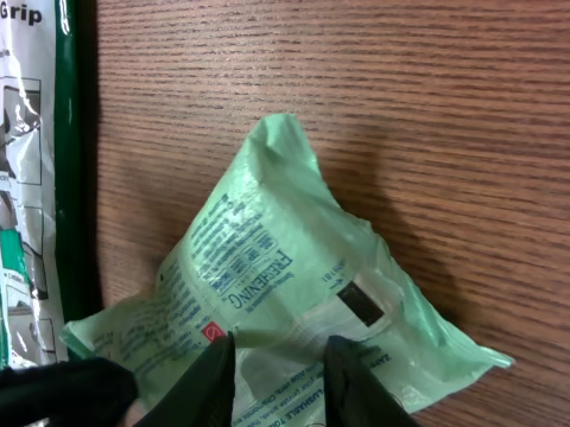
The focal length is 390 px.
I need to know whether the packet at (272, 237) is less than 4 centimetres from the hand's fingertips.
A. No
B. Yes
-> B
